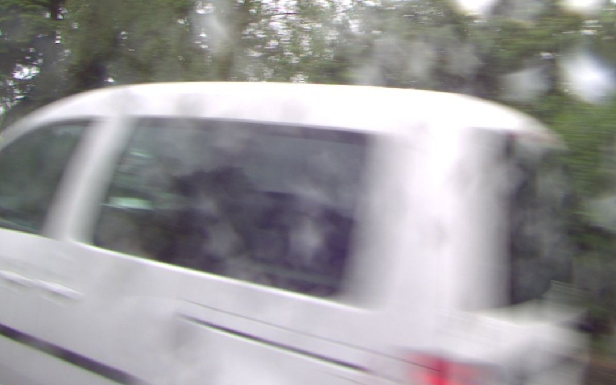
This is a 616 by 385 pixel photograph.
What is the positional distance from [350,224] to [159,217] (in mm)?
1029

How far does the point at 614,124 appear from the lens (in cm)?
516

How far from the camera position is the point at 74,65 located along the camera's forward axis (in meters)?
10.2

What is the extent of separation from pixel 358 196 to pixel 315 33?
518 centimetres

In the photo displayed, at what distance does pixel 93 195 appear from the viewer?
2448 millimetres

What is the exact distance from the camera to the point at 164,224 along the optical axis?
104 inches

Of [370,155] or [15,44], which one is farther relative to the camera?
[15,44]

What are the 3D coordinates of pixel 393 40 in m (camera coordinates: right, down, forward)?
(0.83, -1.41, 5.33)

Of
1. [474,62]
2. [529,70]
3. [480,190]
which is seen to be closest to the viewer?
[480,190]

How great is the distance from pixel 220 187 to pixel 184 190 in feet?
1.46

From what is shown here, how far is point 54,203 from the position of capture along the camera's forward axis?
252cm

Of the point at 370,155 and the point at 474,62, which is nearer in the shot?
the point at 370,155

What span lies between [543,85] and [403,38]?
12.3 feet

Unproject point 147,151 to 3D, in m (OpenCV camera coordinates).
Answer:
(-0.65, -0.16, 2.37)

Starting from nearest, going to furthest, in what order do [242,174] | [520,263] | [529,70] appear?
[242,174] → [520,263] → [529,70]

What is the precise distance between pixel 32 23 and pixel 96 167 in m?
9.72

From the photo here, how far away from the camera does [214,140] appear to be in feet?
7.16

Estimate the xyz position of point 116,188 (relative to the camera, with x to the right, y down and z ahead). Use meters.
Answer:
(-0.82, -0.02, 2.54)

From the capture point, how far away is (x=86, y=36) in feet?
34.8

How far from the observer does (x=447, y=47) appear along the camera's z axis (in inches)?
232

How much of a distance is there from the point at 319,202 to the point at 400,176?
1.81 feet

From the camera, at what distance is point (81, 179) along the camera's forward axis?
2.44m

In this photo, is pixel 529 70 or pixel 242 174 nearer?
pixel 242 174
